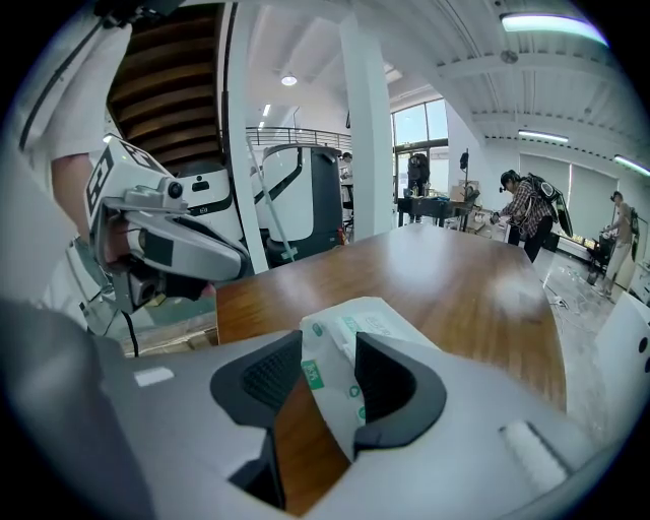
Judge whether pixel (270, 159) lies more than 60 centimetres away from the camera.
yes
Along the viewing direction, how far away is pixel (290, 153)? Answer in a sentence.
That's 106.9 centimetres.
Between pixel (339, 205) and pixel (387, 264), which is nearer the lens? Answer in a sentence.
It's pixel (387, 264).
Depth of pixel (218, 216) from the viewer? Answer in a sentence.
Its depth is about 128.2 centimetres.
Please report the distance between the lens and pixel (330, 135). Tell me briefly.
Roughly 596.6 centimetres.
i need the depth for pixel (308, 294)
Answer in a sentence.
It's 29.4 centimetres away.
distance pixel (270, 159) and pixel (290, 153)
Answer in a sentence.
The distance is about 17.3 centimetres.
